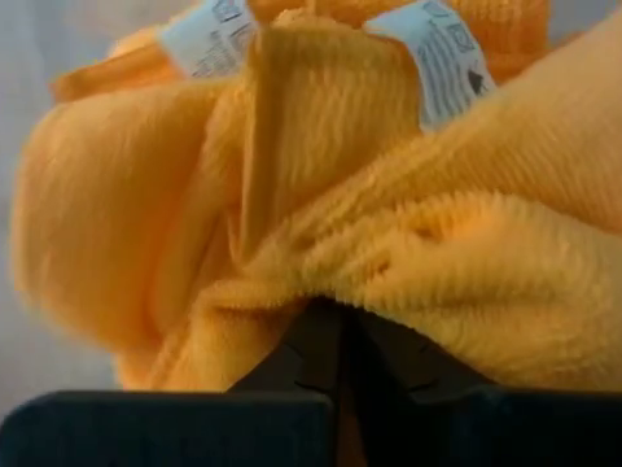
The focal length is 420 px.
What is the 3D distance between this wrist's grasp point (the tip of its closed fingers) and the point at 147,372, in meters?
0.057

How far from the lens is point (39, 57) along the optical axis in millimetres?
164

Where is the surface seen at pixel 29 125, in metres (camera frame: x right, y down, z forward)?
(-0.116, -0.044, 0.170)

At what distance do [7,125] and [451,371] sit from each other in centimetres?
19.2

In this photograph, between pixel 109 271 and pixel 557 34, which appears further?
pixel 557 34

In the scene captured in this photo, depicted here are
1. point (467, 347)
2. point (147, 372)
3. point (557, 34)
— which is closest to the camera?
point (467, 347)

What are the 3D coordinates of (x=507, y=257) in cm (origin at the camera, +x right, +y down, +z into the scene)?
(3.8, 0.5, 8.1)

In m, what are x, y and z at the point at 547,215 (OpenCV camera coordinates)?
(0.048, -0.004, 0.086)

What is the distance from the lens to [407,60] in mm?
92

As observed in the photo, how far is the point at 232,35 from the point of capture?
96 mm

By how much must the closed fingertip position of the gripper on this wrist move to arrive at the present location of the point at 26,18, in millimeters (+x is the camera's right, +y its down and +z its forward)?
(-119, -103, 51)

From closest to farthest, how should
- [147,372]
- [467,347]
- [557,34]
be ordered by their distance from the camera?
[467,347] < [147,372] < [557,34]

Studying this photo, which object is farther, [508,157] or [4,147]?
[4,147]

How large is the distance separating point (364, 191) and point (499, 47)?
6.0 cm

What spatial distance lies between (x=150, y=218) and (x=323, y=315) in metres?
0.047

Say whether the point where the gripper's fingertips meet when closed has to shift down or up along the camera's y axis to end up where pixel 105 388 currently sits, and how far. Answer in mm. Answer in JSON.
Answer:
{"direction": "down", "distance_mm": 55}

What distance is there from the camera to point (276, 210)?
92mm

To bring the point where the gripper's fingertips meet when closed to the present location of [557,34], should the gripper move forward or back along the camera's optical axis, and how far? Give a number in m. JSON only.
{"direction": "forward", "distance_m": 0.053}

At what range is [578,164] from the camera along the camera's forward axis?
87 mm

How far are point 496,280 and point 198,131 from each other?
0.231 feet

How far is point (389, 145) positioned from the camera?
0.303ft

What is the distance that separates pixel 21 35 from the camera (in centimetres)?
16.2

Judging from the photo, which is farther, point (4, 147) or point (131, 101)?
point (4, 147)

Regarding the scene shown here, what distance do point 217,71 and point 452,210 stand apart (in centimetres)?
6.2

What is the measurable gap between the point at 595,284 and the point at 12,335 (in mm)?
229

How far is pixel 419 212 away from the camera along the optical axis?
3.49 inches

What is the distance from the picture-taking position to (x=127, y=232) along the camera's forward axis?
0.322 ft
